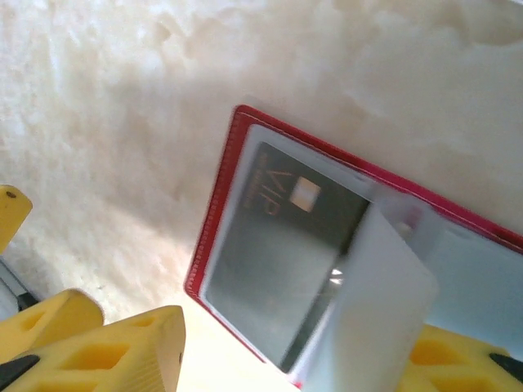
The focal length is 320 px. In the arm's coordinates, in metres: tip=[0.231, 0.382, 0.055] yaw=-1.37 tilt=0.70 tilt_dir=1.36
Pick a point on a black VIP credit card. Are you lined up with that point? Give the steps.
Black VIP credit card: pixel (297, 218)
Where the gripper would land if it went straight down: (320, 278)
Error right in the image ≈ -0.010 m
Error up in the image ≈ 0.022 m
Image right, in the arm's axes = (cos(yaw), sin(yaw)) = (cos(-1.37), sin(-1.37)) = (0.199, -0.980)
Image up, in the arm's axes = (-sin(yaw), cos(yaw)) = (0.980, 0.199)
Move = error right × image right + error up × image up = -0.010 × (0.199, -0.980) + 0.022 × (0.980, 0.199) = (0.020, 0.014) m
New position = tip + move = (0.231, 0.382) + (0.020, 0.014) = (0.251, 0.396) m
Distance to move = √(0.020² + 0.014²) = 0.024 m
Lined up (within 0.02 m)? 0.024 ≥ 0.02, so no
